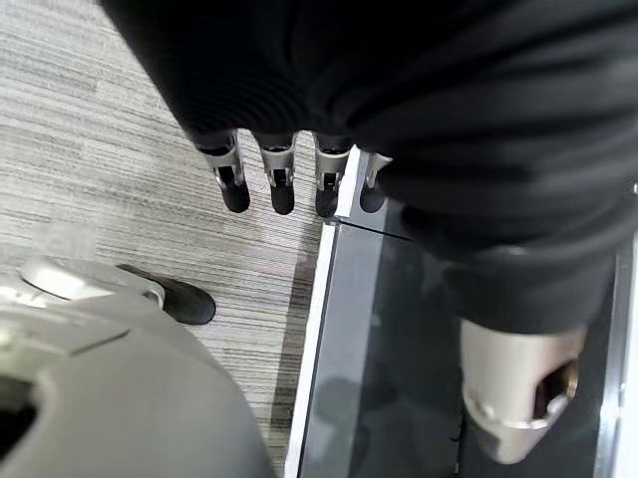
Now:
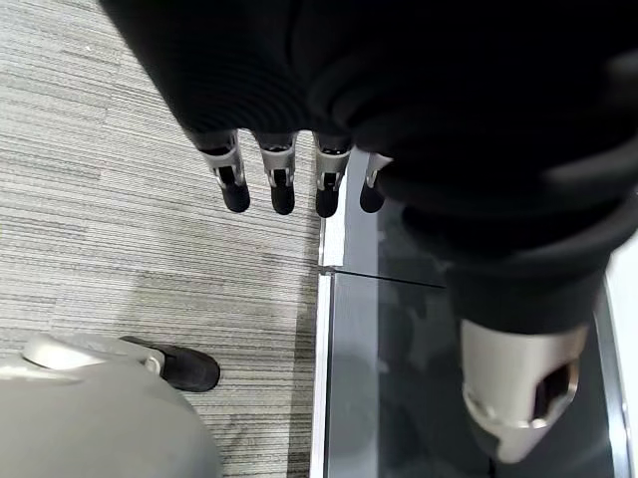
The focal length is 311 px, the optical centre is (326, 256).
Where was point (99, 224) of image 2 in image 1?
[95, 142]
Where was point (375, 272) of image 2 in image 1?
[381, 227]
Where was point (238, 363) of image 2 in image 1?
[234, 302]
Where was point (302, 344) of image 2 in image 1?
[298, 290]
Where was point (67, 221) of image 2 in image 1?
[61, 135]
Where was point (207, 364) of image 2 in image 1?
[204, 301]
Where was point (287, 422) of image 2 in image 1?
[277, 360]
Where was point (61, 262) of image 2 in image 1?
[55, 180]
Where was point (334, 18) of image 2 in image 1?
on the gripper
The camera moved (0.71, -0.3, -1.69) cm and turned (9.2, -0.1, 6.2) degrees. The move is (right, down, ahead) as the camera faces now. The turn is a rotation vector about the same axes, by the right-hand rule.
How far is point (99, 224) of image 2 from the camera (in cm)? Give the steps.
In image 1: (95, 142)
Lens distortion: small
Without the rotation = (95, 142) rotated by (-9.2, 0.1, -6.2) degrees = (97, 220)
Shift in y = 220 - 224 = -4 px, too small to triangulate
Estimated depth: about 58.7 cm
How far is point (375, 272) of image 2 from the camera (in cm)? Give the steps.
In image 1: (381, 227)
Lens distortion: small
Without the rotation = (381, 227) rotated by (-9.2, 0.1, -6.2) degrees = (381, 271)
Shift in x = 381 - 375 = 6 px, too small to triangulate
Estimated depth: about 57.6 cm
